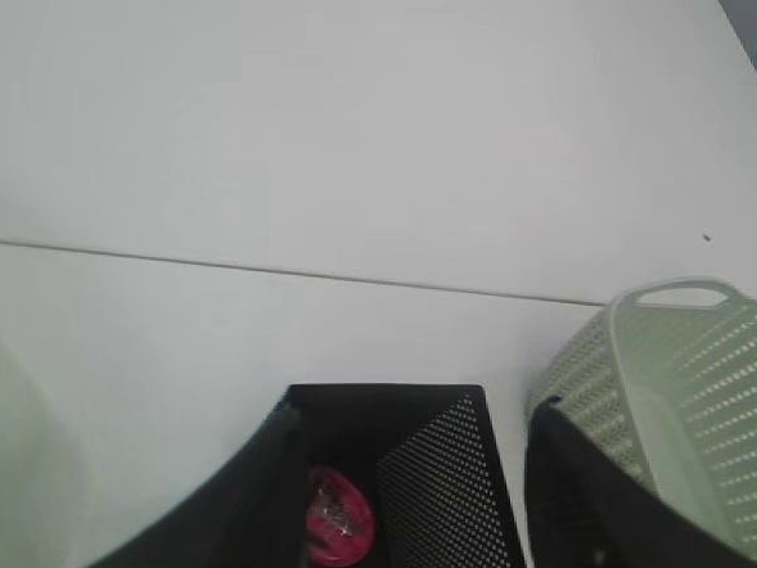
Input: From the tips of the fingers, how far forward along the approach axis is the pink pencil sharpener at (339, 518)?
Options: 11.3 centimeters | 5.6 centimeters | 8.0 centimeters
Output: 11.3 centimeters
Input: in gripper frame, up/down to the pink pencil sharpener at (339, 518)?
Options: 11.4 centimeters up | 11.4 centimeters down
Output: 11.4 centimeters down
Input: Should the hand be moved left or right to match up with the pink pencil sharpener at (339, 518)?
Options: right | left
Output: left
